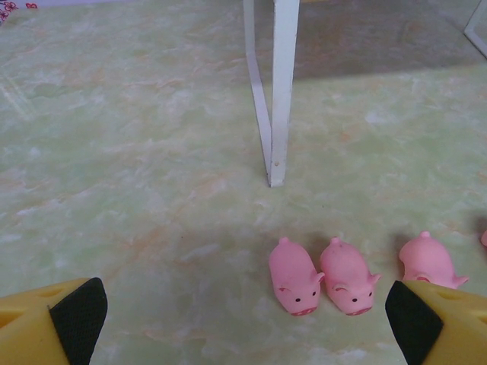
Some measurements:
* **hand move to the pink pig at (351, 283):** 0.066 m right, 0.075 m down and 0.066 m forward
